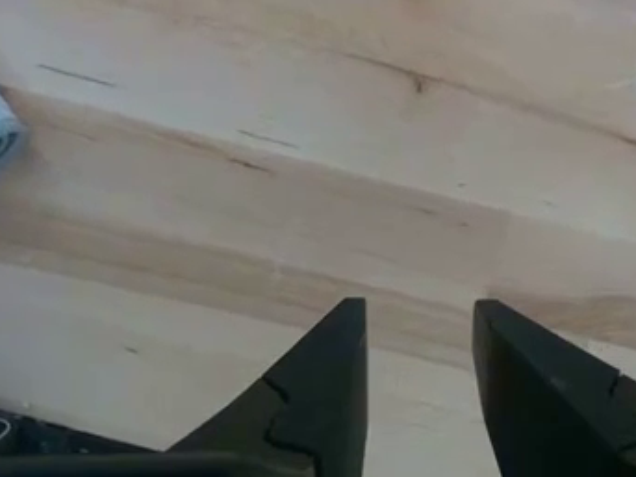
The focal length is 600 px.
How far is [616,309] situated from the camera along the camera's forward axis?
241 millimetres

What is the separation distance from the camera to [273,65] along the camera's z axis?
0.804ft

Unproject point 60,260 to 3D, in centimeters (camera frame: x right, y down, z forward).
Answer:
(-10.9, 0.9, 27.0)

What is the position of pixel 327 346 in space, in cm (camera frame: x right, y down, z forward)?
(0.2, 1.5, 8.4)

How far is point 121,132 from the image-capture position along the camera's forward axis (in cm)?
25.8

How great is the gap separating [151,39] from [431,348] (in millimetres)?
172

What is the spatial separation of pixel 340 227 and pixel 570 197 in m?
0.095

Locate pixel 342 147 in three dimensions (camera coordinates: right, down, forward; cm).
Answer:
(1.0, -3.7, 24.6)

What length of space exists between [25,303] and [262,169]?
12.0cm

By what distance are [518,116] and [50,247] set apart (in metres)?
0.204

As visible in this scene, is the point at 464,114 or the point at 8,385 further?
the point at 8,385

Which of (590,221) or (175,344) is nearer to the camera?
(590,221)

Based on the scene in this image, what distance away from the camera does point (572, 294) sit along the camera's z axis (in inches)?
9.57

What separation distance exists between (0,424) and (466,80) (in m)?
0.239

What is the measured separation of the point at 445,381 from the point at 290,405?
20.2 centimetres

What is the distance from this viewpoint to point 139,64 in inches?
9.92

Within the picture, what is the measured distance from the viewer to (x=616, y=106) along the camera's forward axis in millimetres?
229

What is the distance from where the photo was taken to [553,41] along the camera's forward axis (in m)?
0.229

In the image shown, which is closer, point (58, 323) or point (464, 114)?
point (464, 114)

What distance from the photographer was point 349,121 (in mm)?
244

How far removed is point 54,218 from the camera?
0.267 metres
